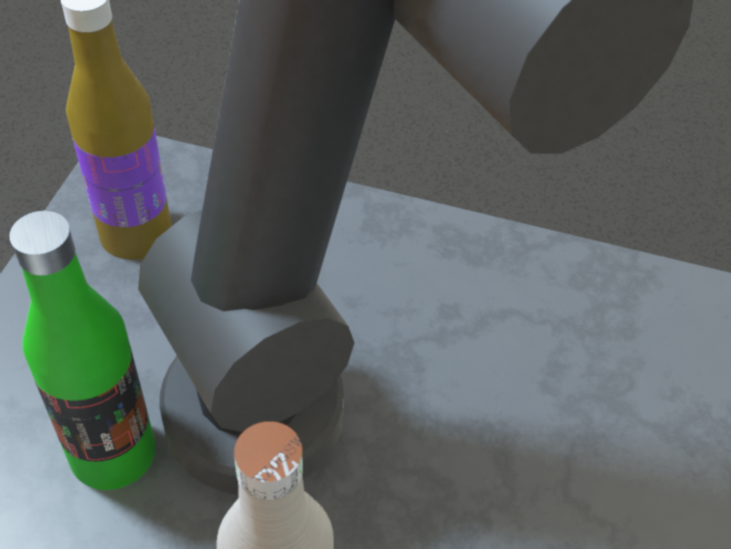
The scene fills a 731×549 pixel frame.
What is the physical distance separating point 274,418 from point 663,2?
1.131ft

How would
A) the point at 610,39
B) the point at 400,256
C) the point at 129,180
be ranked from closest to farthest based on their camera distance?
the point at 610,39 → the point at 129,180 → the point at 400,256

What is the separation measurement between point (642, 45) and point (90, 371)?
349mm

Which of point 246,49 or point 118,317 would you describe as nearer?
point 246,49

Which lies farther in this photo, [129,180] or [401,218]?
[401,218]

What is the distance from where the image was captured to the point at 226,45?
223.6 cm

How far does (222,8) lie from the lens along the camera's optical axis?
2.32 m

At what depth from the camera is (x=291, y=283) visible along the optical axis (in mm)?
553

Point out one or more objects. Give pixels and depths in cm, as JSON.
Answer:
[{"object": "bottle", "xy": [113, 135], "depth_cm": 69.5}]

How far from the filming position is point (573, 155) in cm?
204.9

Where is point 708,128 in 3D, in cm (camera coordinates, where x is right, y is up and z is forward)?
(74.1, 31.5, 211.6)

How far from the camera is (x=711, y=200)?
6.492ft

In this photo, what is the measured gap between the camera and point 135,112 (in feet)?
2.29

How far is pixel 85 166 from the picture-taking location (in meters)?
0.73

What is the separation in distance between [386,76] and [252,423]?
1.67 m

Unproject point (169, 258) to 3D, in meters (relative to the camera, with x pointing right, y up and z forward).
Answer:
(-0.119, 0.010, 0.594)

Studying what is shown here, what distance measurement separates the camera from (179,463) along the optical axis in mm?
678

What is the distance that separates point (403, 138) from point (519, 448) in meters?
1.42
